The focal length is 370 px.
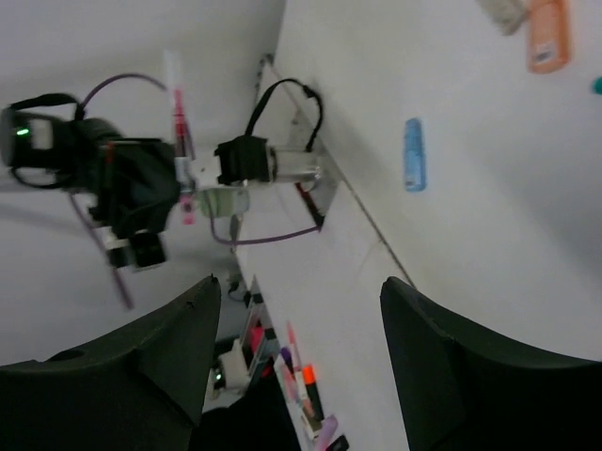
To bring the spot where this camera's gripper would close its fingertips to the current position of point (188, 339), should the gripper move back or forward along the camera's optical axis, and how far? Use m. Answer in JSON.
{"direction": "back", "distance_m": 0.043}

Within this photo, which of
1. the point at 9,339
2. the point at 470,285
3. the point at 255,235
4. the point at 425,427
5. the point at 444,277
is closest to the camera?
the point at 425,427

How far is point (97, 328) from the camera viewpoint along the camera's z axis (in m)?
1.490

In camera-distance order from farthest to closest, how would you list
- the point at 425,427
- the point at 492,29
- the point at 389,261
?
the point at 389,261, the point at 492,29, the point at 425,427

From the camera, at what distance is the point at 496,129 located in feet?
1.127

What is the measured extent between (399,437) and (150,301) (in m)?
1.213

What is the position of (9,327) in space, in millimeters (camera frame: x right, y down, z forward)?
(-1068, 349, 1312)

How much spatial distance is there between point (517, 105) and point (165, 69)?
732 mm

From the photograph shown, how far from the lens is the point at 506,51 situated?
326 mm

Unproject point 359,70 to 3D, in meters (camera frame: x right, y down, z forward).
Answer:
(0.074, -0.226, 0.523)

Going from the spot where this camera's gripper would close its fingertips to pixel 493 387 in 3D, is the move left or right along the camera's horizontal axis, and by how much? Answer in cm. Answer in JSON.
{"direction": "right", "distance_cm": 3.5}

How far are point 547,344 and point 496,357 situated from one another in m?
0.314

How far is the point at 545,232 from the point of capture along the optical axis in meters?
0.312

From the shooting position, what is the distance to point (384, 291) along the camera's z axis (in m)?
0.146

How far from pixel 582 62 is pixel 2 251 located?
1.355 meters

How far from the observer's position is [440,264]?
423mm

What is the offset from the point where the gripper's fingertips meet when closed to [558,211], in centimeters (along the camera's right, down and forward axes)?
(20.8, -3.7, 15.2)

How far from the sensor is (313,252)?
701 mm

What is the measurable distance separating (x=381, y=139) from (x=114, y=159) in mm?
322

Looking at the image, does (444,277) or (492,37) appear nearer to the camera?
(492,37)

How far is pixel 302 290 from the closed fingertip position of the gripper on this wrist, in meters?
0.625

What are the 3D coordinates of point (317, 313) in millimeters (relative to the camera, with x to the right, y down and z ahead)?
(18, 161, 714)

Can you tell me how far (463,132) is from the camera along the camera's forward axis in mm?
377

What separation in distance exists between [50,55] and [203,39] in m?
0.295

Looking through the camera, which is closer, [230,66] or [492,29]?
[492,29]

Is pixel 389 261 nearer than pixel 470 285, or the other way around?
pixel 470 285

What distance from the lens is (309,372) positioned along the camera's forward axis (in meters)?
0.755
